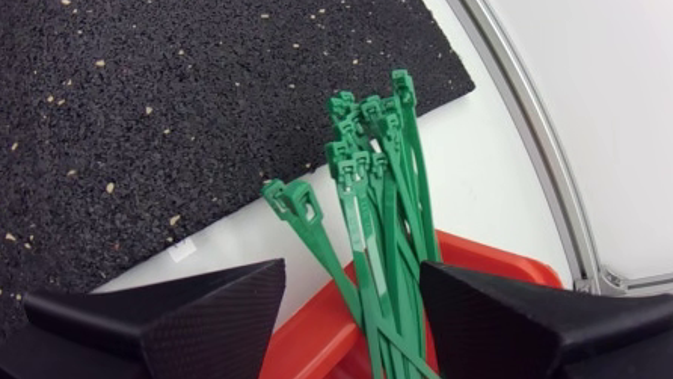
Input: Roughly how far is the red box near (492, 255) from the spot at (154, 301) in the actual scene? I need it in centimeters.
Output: 13.7 centimeters
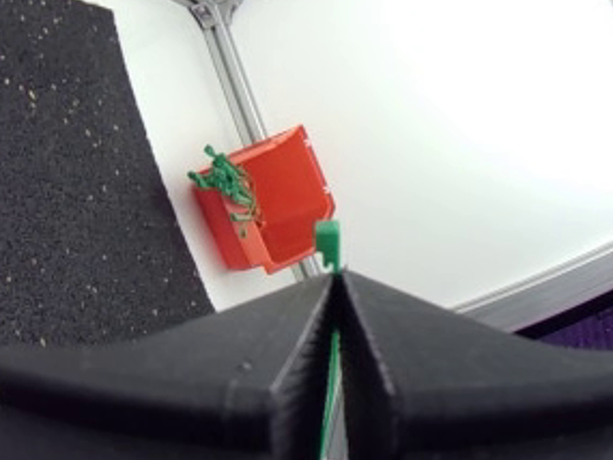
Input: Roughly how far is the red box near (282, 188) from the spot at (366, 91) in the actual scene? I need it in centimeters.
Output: 23.4 centimeters
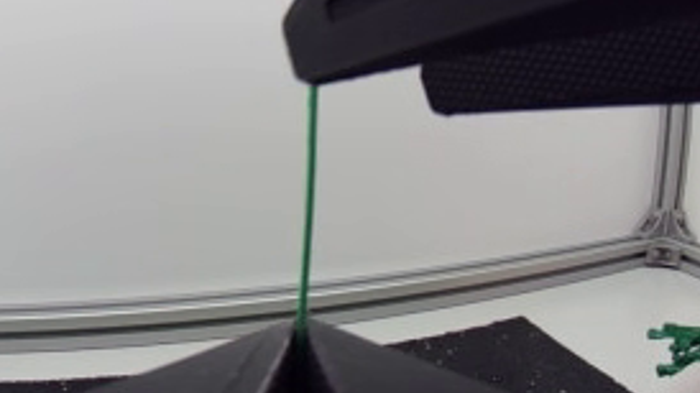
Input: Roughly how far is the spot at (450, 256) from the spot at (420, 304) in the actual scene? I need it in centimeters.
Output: 8.6 centimeters
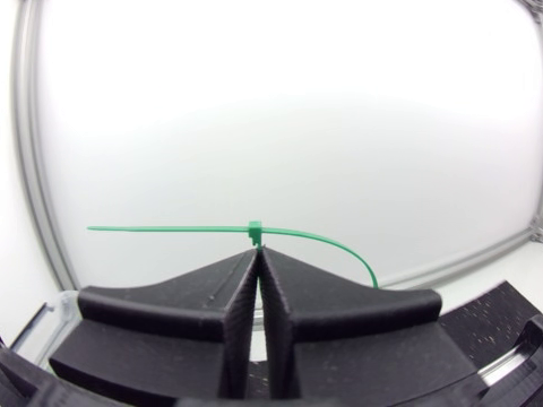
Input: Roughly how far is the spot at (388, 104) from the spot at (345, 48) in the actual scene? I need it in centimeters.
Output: 11.9 centimeters
